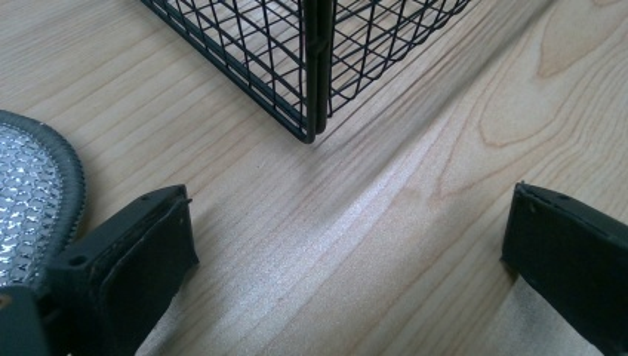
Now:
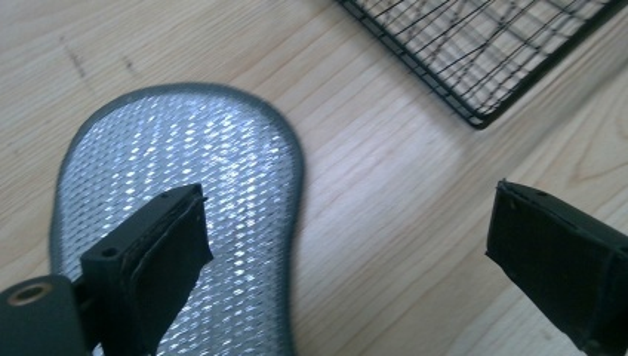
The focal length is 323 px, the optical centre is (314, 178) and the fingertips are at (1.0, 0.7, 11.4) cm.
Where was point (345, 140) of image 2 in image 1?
[158, 168]
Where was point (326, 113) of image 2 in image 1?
[139, 139]
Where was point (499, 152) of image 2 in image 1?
[347, 169]
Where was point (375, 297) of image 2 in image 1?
out of view
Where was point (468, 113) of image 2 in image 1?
[295, 124]
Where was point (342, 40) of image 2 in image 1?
[173, 60]
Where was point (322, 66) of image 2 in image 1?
[143, 87]
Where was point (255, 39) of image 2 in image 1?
[69, 62]
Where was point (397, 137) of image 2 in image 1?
[222, 161]
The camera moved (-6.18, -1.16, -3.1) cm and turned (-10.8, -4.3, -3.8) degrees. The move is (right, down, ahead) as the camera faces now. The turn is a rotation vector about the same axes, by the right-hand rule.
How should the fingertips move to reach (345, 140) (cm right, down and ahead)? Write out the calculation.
In image 1: (158, 168)
Lens distortion: small
Without the rotation = (158, 168) rotated by (10.8, 4.3, 3.8) degrees = (186, 98)
Shift in x = 186 - 345 = -159 px
Pixels from centre = 186 - 314 = -128 px
Depth = (focal length * move right - pixels from centre * move ahead) / shift = (323 * (-6.18) - (-128) * (-3.1)) / (-159) = (-1996.14 - 396.8) / (-159) = -2392.94 / (-159) = 15.0 cm
Right of the camera = (x - centre x) * depth / focal length = (345 - 314) * 15.0 / 323 = 1.4 cm
Down from the camera = (y - centre y) * depth / focal length = (140 - 178) * 15.0 / 323 = -1.8 cm
Offset = (right, down, depth) - fingertips = (1.4, -1.8, 15.0) - (1.0, 0.7, 11.4) = (0.4, -2.5, 3.6) cm
Between the fingers? no
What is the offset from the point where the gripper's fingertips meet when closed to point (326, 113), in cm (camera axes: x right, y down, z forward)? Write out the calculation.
In image 1: (139, 139)
Lens distortion: small
Without the rotation = (139, 139) rotated by (10.8, 4.3, 3.8) degrees = (167, 67)
Shift in x = 167 - 326 = -159 px
Pixels from centre = 167 - 314 = -147 px
Depth = (focal length * move right - pixels from centre * move ahead) / shift = (323 * (-6.18) - (-147) * (-3.1)) / (-159) = (-1996.14 - 455.7) / (-159) = -2451.84 / (-159) = 15.4 cm
Right of the camera = (x - centre x) * depth / focal length = (326 - 314) * 15.4 / 323 = 0.6 cm
Down from the camera = (y - centre y) * depth / focal length = (113 - 178) * 15.4 / 323 = -3.1 cm
Offset = (right, down, depth) - fingertips = (0.6, -3.1, 15.4) - (1.0, 0.7, 11.4) = (-0.4, -3.8, 4.0) cm
Between the fingers? no
